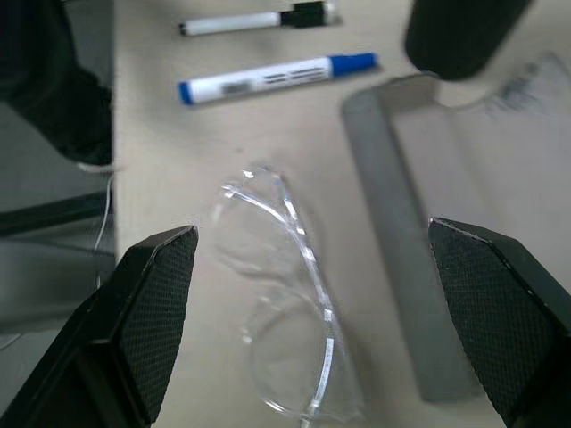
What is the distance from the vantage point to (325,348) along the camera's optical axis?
15.8cm

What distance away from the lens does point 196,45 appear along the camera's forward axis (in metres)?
0.23

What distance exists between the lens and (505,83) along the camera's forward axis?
0.20m

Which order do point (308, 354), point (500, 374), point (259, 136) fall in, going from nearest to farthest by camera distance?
point (500, 374) < point (308, 354) < point (259, 136)

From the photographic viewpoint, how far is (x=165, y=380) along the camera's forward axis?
75 mm

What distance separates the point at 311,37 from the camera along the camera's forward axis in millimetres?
234

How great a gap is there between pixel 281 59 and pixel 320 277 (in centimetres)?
14.4

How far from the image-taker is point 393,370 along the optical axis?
0.15m

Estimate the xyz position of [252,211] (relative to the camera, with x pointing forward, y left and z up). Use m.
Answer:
(0.186, 0.015, 0.001)

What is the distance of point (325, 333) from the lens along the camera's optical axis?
0.525ft

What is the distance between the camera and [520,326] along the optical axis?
6.3 centimetres

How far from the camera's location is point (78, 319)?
6.1 cm

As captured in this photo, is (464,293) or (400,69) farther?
(400,69)

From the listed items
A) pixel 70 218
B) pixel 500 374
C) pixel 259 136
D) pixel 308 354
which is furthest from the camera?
pixel 70 218

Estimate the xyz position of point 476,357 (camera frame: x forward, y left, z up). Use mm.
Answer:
(76, -42, -31)

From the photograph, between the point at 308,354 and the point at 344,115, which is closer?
the point at 308,354

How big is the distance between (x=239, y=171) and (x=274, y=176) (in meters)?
0.02

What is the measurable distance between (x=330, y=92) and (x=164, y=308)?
6.98 inches

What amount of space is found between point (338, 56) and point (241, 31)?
0.07 metres

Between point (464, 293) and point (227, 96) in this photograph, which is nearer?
point (464, 293)

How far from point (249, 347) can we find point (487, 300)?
112 mm

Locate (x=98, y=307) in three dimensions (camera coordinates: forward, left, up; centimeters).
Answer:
(6.3, 3.3, -1.7)
